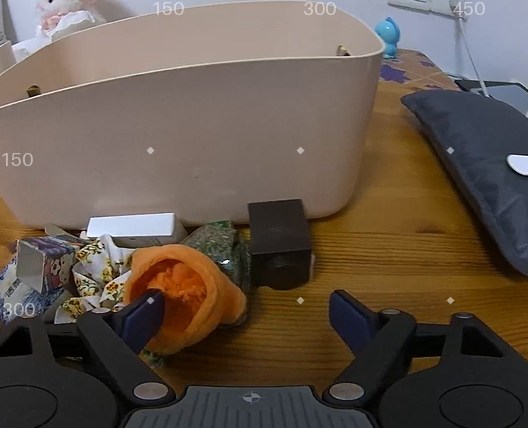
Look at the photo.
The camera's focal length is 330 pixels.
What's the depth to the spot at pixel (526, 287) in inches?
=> about 7.0 inches
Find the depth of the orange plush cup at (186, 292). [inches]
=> about 5.8 inches
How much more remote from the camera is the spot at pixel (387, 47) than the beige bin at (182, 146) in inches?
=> about 12.3 inches
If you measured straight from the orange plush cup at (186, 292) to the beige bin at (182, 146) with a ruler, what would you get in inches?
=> about 2.9 inches
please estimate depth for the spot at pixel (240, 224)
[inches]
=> about 8.7 inches
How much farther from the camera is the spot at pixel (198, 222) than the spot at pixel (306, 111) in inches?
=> about 2.2 inches
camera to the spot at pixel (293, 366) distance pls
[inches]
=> about 6.2 inches
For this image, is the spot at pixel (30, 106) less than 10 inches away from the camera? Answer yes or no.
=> yes
